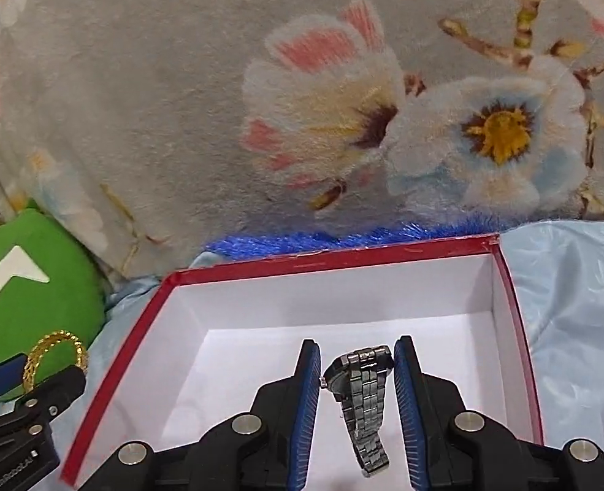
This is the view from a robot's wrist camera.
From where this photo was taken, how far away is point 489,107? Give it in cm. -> 29.9 centimeters
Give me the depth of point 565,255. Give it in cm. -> 30.7 centimeters
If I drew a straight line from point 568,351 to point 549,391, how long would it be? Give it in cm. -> 4.3 centimeters
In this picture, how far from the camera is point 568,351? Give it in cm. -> 26.2 centimeters
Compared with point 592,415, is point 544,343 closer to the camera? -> No
